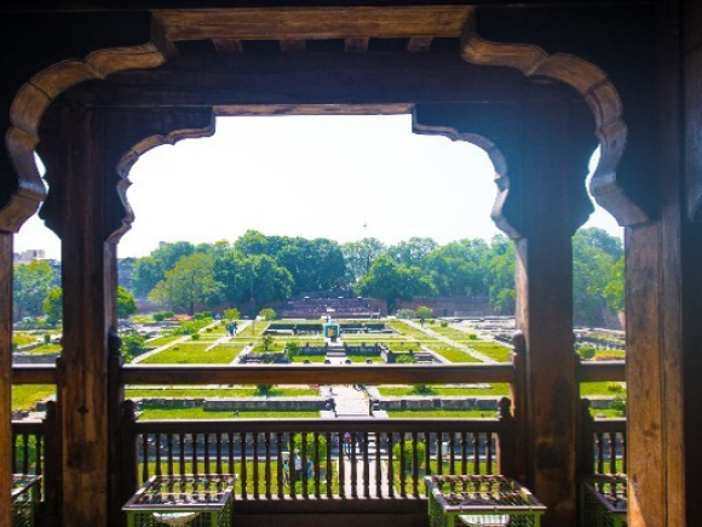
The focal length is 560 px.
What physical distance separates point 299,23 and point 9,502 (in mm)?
2396

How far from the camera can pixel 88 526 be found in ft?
14.1

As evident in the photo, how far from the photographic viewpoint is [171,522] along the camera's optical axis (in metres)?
3.82

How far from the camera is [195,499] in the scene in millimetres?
4019

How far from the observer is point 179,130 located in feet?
14.4

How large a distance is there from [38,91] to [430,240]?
5811 cm

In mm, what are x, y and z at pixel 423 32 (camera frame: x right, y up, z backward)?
(315, 1026, -2546)

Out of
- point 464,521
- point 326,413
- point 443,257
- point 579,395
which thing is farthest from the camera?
point 443,257

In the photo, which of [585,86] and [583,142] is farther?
[583,142]

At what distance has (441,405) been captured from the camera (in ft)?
74.4

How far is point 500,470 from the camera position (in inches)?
184

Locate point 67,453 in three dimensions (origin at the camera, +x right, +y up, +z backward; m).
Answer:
(-2.30, -1.54, -4.33)

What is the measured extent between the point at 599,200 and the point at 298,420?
10.1 feet

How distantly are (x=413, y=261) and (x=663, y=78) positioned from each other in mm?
49264

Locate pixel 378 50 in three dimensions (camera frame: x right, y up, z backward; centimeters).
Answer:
(19, 156, -416)

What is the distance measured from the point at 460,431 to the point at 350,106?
9.13ft

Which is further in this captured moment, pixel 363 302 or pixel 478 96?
pixel 363 302

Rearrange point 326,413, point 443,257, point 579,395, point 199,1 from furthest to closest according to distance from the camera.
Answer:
1. point 443,257
2. point 326,413
3. point 579,395
4. point 199,1

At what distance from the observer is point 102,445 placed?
437 centimetres

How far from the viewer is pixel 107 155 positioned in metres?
4.44

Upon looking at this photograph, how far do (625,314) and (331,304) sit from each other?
47552mm

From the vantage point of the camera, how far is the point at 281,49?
404cm

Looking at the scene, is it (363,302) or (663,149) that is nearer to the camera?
(663,149)
